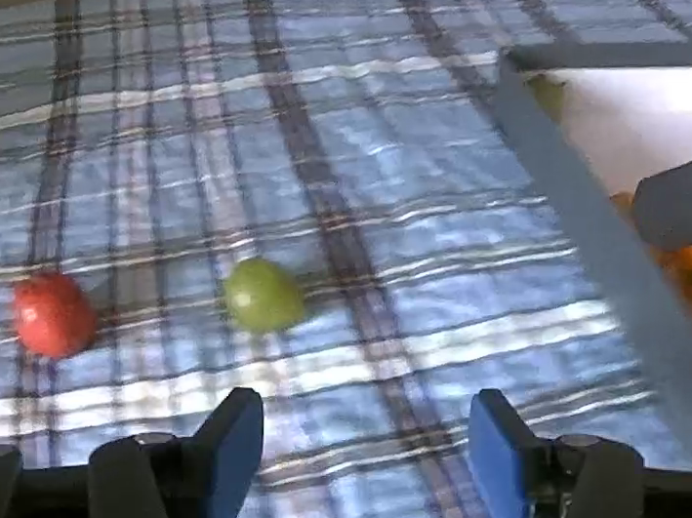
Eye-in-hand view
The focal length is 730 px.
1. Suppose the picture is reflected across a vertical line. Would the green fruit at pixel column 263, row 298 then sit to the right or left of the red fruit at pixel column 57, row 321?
left
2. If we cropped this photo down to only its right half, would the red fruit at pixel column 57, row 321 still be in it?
no
